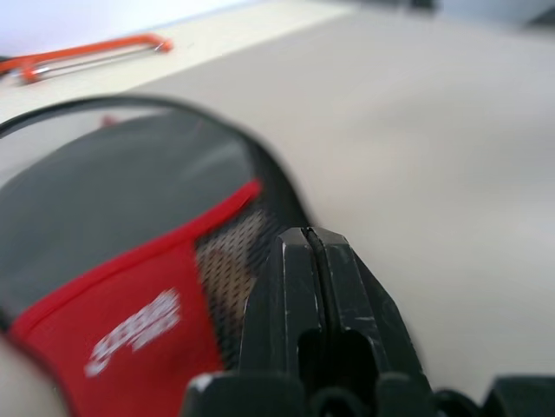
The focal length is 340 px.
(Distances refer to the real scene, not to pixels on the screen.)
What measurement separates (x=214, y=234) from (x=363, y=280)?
9.9 centimetres

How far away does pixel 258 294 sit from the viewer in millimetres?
71

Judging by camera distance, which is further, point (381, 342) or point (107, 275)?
point (107, 275)

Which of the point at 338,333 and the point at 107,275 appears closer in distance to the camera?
the point at 338,333

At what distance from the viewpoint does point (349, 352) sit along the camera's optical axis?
2.40 inches

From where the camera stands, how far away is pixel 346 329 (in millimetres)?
60

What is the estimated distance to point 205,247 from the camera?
15.2 centimetres

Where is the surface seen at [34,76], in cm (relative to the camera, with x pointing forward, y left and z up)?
(41.7, 30.1, 16.6)

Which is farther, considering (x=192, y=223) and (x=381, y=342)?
(x=192, y=223)

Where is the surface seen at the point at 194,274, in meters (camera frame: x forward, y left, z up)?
(0.142, 0.034, -0.027)

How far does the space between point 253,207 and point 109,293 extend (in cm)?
7.2

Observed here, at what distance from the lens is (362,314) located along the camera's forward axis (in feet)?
0.205

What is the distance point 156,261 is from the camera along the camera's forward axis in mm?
144

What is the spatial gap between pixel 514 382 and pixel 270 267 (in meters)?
0.047

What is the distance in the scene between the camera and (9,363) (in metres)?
0.146

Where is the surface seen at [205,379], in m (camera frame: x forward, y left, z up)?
(0.052, 0.011, -0.026)

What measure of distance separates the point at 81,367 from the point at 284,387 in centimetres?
10.1

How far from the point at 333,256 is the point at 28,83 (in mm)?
479

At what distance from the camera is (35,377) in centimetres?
14.4

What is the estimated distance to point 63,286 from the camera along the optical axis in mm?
138
